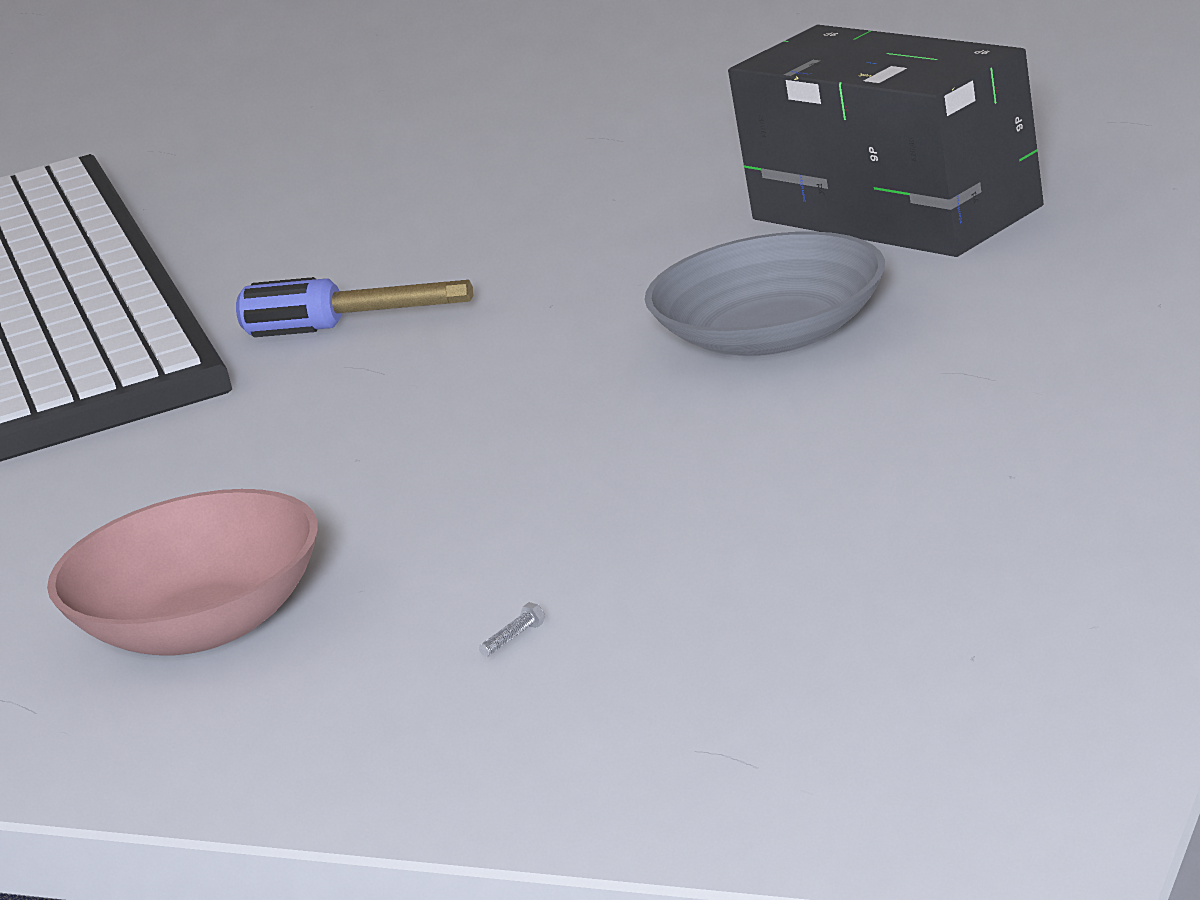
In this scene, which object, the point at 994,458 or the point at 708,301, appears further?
the point at 708,301

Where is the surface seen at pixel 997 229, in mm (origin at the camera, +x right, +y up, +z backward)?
(174, 97, -1192)

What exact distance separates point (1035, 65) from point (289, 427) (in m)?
0.467

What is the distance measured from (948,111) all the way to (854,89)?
47 mm

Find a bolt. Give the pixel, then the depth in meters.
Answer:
[514,628], 0.939 meters

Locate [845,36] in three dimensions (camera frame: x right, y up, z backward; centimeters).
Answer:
(11.2, 18.9, -124.0)

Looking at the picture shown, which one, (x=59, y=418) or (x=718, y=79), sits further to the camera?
(x=718, y=79)

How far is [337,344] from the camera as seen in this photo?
3.990 feet

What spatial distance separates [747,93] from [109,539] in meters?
0.380

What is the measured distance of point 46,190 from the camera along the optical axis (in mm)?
1438

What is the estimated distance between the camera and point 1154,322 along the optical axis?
108.2cm

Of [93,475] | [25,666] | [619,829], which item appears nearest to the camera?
[619,829]

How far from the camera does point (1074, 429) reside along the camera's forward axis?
1010mm

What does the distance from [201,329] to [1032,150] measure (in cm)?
38.0

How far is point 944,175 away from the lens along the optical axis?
1.161 metres

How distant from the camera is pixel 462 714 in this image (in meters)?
0.903

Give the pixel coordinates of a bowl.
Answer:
[766, 291]

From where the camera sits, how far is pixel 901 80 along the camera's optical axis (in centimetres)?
117.1

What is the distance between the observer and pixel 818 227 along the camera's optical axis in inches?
48.49
